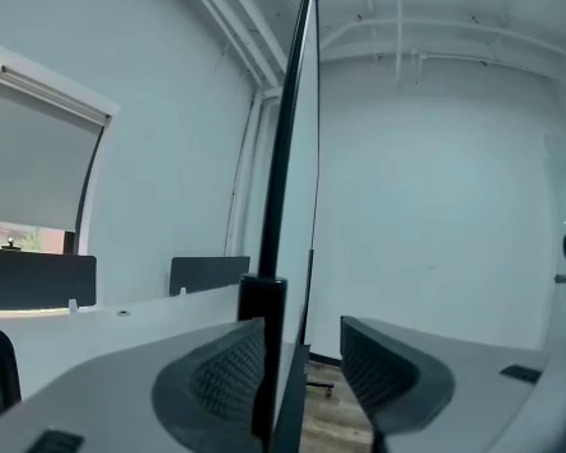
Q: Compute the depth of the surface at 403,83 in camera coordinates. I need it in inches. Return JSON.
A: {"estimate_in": 62.4}
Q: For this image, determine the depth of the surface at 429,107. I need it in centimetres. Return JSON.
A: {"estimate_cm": 146.5}
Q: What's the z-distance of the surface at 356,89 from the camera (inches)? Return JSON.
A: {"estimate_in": 71.1}
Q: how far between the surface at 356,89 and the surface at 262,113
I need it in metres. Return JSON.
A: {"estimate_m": 1.115}
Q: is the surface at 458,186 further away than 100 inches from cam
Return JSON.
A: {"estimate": false}
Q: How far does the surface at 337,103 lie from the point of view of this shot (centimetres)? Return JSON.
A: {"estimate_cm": 188.5}
